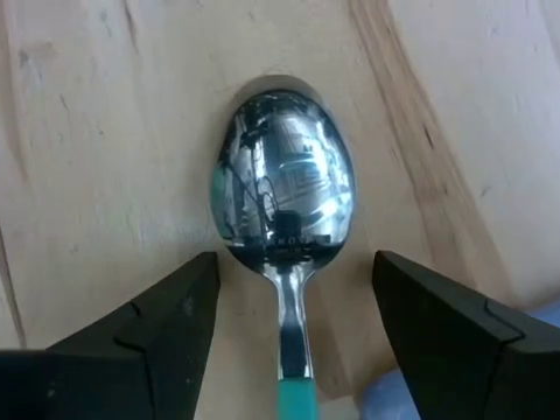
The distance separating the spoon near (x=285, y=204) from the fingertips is 0.027 m.
